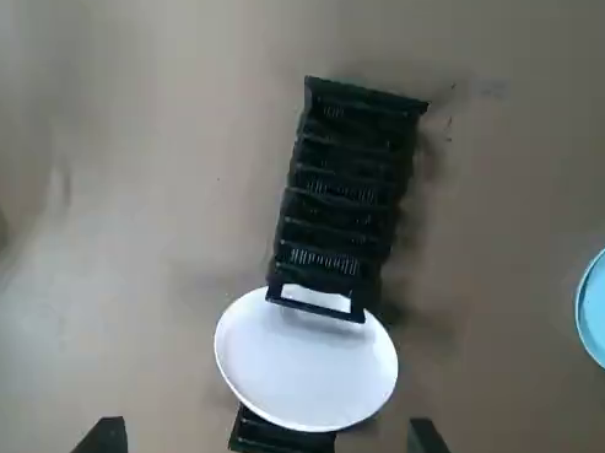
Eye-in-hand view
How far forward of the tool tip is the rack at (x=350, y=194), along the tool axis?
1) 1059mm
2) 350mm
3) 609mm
2
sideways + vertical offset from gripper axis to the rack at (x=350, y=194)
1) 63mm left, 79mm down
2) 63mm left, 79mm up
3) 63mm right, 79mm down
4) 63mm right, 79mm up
4
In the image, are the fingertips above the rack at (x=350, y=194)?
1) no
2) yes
1
